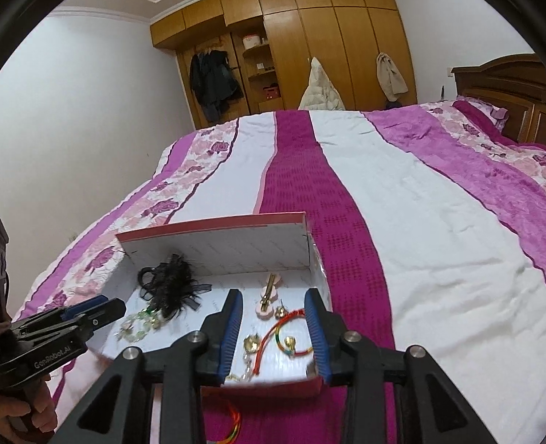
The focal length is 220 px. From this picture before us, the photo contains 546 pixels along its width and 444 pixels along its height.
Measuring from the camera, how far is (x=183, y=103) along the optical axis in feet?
8.868

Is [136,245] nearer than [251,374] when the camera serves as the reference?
No

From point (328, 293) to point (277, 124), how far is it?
1022 mm

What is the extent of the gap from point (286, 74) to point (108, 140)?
1.900 meters

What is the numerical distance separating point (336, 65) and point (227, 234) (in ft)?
8.195

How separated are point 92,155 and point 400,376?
210.9cm

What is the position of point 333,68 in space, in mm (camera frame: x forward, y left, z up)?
(1940, -647, 1670)

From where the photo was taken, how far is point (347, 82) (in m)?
2.001

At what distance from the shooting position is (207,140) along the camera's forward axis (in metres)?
1.078

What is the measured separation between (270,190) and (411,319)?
385mm

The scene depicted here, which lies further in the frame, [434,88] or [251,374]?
[434,88]

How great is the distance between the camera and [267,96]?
2414 millimetres

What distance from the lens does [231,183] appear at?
23.50 inches

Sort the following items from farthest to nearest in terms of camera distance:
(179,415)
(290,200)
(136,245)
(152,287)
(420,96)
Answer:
(420,96) → (290,200) → (136,245) → (152,287) → (179,415)

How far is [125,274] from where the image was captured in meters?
0.275

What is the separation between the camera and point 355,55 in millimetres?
1807

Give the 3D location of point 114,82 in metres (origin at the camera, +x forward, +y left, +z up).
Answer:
(1.467, 1.551, 1.430)

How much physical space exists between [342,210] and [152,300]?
0.321 meters

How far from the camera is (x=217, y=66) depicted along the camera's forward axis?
7.783 feet

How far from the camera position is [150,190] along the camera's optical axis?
747mm

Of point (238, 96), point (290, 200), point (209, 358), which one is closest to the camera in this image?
point (209, 358)

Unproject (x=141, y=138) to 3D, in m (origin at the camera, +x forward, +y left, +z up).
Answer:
(1.948, 1.376, 0.904)

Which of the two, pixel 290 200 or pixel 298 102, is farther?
pixel 298 102
